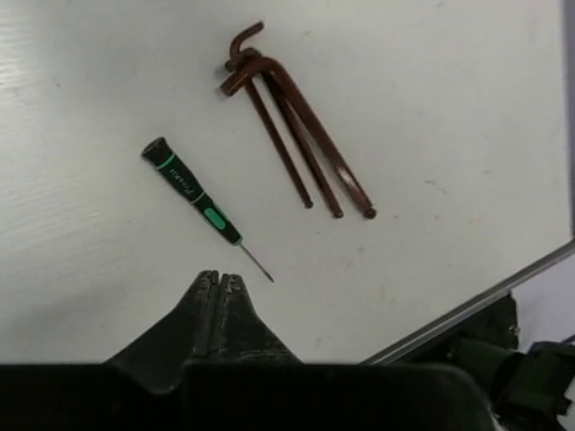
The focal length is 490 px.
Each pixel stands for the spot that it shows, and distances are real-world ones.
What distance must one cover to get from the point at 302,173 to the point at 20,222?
0.697ft

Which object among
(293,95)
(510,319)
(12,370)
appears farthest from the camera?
(510,319)

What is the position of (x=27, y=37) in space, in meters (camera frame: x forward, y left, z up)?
(0.274, 0.154, 0.106)

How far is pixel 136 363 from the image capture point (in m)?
0.07

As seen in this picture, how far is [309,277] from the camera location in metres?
0.41

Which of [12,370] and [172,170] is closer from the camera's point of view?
[12,370]

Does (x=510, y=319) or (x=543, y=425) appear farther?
(x=510, y=319)

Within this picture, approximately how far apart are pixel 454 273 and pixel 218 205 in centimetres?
28.4

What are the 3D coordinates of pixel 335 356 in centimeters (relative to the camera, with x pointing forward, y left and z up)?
(43.9, -4.3, -12.7)

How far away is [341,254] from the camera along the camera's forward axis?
430mm

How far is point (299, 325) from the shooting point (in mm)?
413

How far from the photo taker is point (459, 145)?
0.50 m

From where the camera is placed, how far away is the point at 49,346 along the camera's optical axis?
0.983 ft

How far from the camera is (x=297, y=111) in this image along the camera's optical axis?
1.229 feet

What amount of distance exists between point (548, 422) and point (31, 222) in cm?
41.8

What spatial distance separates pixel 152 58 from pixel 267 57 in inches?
3.27

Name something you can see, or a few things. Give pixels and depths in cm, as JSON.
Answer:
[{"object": "black precision screwdriver", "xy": [192, 193], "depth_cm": 33.1}]

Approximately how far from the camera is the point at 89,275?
0.31 meters
